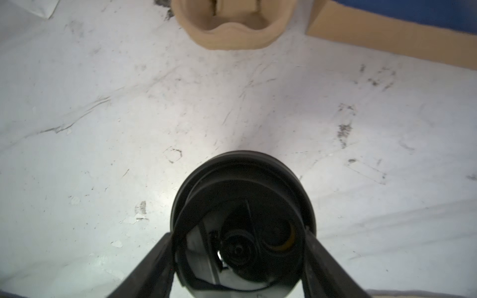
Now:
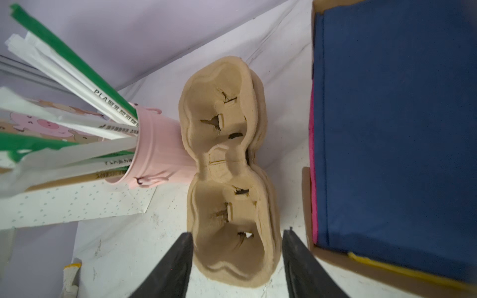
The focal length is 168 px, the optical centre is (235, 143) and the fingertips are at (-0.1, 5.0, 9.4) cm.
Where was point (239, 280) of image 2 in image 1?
[250, 33]
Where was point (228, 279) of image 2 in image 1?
[233, 38]
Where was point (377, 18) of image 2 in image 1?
out of view
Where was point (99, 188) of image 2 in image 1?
out of view
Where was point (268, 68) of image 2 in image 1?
out of view
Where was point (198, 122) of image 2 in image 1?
out of view
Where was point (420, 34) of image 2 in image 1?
out of view
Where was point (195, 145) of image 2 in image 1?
out of view
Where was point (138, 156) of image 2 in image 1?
out of view
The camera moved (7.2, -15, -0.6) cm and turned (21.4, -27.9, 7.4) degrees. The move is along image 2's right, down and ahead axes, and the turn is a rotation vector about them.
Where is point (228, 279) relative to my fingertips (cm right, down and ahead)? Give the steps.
Same point in image 1: (233, 38)
Lens distortion: small
With the camera's turn undone = (233, 38) rotated by (-21.4, 27.9, -7.4) degrees = (306, 102)
Parallax in y = 102 - 279 = -177 px
Pixels from centre = 102 - 143 = -41 px
Depth = (focal length * move down - pixels from centre * move ahead) / parallax = (168 * (-15) - (-41) * (-0.6)) / (-177) = (-2520 - 24.6) / (-177) = -2544.6 / (-177) = 14.4 cm
Right of the camera: about -0.6 cm
Down from the camera: about 11.0 cm
From the fingertips = (right, down, depth) - fingertips = (-0.6, 11.0, 14.4) - (-0.1, 5.0, 9.4) = (-0.5, 6.0, 5.0) cm
Between the fingers? no
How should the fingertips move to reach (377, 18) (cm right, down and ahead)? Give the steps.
Same point in image 1: out of view, so can't triangulate
Estimated depth: about 13.8 cm
Right of the camera: about 11.7 cm
Down from the camera: about -9.7 cm
From the fingertips = (right, down, depth) - fingertips = (11.7, -9.7, 13.8) - (-0.1, 5.0, 9.4) = (11.8, -14.7, 4.4) cm
Between the fingers? no
